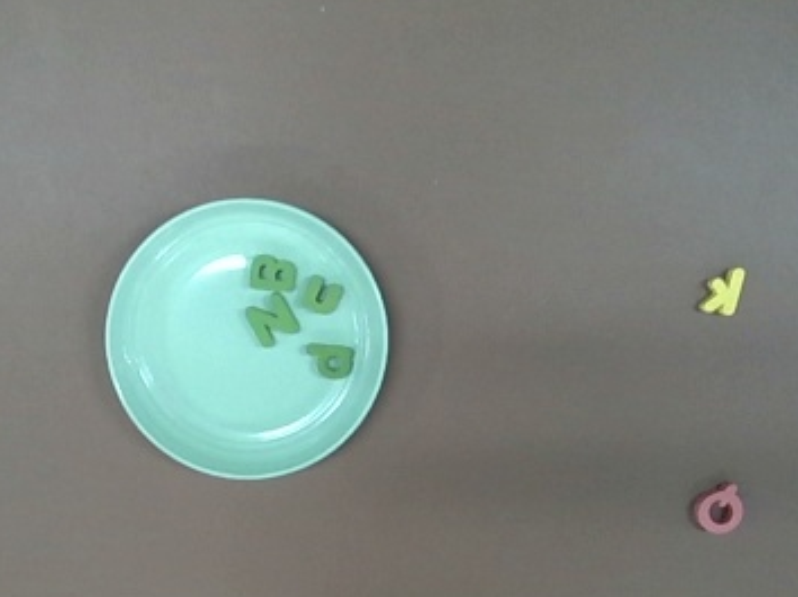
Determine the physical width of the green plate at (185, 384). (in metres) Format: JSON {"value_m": 0.201}
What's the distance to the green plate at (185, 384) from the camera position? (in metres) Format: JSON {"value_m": 0.645}
